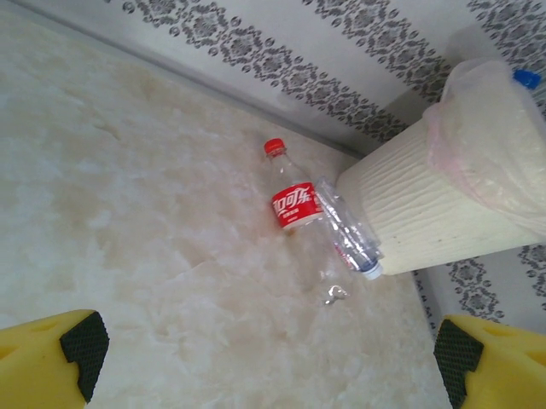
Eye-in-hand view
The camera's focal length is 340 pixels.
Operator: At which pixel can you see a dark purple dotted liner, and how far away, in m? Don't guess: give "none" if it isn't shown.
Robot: none
Operator: Tell me by how much the blue cap located at column 526, row 79 is farther from the camera than pixel column 55, row 321. [m] Just the number. Don't guess: give "none" if it isn't shown.
Robot: 0.320
Operator: Find a translucent liner. Give the pixel, then the depth in m. Don't guess: give "none" if it isn't shown.
Robot: column 485, row 144, 0.399 m
Operator: What's the depth to pixel column 413, row 309, in m? Just the number.
Robot: 0.631
Operator: What's the length of the vector from pixel column 261, row 310 to pixel column 392, row 233, in m? Just the number.
Robot: 0.252
